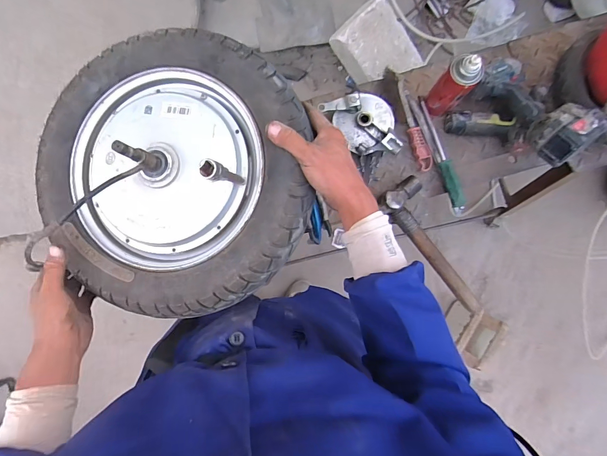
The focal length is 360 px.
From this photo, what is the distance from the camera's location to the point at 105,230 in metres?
0.476

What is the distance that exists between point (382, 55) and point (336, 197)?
43.52 inches

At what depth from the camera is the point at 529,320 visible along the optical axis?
1.545m

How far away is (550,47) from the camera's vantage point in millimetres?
818

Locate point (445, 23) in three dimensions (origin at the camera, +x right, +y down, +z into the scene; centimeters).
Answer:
(62.4, -90.4, 160.0)

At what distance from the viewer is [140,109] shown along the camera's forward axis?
1.531 feet

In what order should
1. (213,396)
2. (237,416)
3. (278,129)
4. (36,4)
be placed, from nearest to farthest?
1. (237,416)
2. (213,396)
3. (278,129)
4. (36,4)

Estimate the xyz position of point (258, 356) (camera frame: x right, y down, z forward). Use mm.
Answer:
(-46, 128, 351)

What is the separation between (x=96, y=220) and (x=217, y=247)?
18.0 centimetres

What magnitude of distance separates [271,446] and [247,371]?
0.295ft

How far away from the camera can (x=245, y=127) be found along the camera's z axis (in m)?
0.464

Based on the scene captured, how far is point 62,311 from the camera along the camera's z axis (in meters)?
0.422

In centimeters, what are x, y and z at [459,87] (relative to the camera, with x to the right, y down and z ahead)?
(28.8, -26.1, 67.3)

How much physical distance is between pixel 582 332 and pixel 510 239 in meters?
0.447

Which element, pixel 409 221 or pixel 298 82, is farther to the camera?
pixel 298 82

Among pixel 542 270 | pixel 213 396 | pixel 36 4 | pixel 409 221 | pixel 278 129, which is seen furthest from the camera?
pixel 542 270

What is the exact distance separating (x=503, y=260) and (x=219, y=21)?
5.181ft

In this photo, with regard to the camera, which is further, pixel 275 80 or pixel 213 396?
pixel 275 80

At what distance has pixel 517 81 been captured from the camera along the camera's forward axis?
0.748 meters

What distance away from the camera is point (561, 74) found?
30.38 inches

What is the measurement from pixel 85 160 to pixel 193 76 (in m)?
0.194

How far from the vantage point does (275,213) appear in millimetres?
440
